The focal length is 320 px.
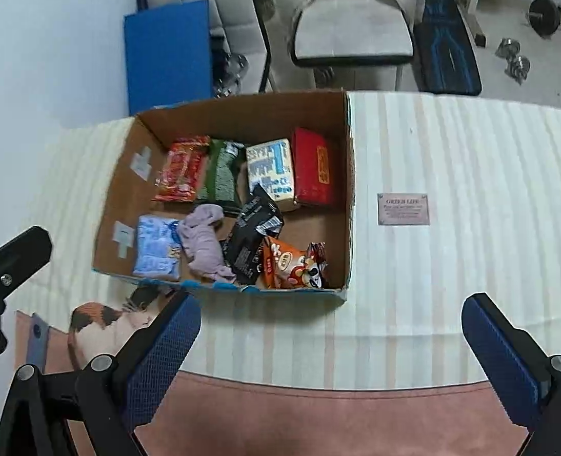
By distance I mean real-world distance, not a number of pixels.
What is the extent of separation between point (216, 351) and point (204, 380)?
47 millimetres

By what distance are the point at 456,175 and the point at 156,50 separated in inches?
34.73

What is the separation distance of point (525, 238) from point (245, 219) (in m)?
0.388

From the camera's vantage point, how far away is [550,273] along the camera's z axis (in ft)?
1.046

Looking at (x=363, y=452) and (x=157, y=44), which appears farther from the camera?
(x=157, y=44)

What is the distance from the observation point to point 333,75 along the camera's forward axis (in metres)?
1.296

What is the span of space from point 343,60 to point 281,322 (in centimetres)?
84.7

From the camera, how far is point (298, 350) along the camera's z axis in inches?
14.78

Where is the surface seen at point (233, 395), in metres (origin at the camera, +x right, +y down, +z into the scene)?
(-0.071, 0.220, 0.374)

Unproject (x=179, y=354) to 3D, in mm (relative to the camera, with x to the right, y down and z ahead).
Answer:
(-36, 43, 99)

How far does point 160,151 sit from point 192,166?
0.088 m

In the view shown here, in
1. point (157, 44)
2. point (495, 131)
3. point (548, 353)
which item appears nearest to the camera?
point (548, 353)

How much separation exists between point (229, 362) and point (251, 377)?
0.034m

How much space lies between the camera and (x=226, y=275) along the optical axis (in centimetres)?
40.2

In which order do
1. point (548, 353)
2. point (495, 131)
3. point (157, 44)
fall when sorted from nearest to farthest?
point (548, 353) < point (495, 131) < point (157, 44)

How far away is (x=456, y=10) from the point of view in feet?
3.632

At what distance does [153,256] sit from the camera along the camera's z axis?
41.0 cm

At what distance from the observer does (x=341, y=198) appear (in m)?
0.403

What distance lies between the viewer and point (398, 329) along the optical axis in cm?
35.5

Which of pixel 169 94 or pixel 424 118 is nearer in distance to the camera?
pixel 424 118

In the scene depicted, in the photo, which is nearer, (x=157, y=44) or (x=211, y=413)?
(x=211, y=413)

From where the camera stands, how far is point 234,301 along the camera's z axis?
41.3 centimetres

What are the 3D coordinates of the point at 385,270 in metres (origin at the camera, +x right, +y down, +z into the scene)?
(0.132, 0.056, 0.384)
